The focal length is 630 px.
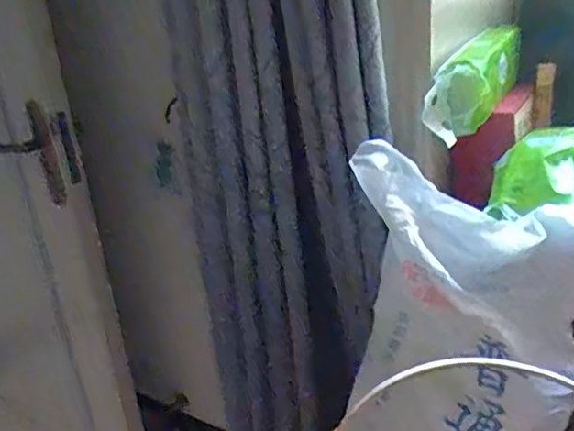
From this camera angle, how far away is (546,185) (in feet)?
3.042

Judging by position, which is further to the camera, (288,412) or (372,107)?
(288,412)

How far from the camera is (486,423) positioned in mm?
911

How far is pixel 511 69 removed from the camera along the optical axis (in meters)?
1.185

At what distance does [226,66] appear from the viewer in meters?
0.984

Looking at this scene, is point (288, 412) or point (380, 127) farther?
point (288, 412)

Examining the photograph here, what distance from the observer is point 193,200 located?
3.873 ft

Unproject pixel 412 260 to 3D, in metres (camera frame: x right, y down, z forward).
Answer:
(0.179, 0.065, 0.904)

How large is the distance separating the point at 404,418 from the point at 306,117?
1.716 ft

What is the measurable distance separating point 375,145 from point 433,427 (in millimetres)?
431

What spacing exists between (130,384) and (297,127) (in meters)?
0.733

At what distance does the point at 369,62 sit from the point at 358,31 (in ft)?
0.168

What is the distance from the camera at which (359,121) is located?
1066 millimetres

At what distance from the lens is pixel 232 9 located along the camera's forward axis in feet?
2.898

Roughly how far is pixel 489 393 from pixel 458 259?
201mm

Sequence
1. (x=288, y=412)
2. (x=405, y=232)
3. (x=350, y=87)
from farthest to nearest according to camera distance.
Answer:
(x=288, y=412)
(x=350, y=87)
(x=405, y=232)

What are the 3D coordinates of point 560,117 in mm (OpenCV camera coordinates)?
(511, -182, 1176)

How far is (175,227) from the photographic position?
1.221 metres

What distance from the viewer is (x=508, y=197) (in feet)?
3.112

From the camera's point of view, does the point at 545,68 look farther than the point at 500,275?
Yes

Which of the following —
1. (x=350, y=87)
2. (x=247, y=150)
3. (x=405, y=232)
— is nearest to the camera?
(x=405, y=232)

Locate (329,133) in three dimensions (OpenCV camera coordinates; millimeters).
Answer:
(76, -147, 1123)

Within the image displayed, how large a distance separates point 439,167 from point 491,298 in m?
0.321
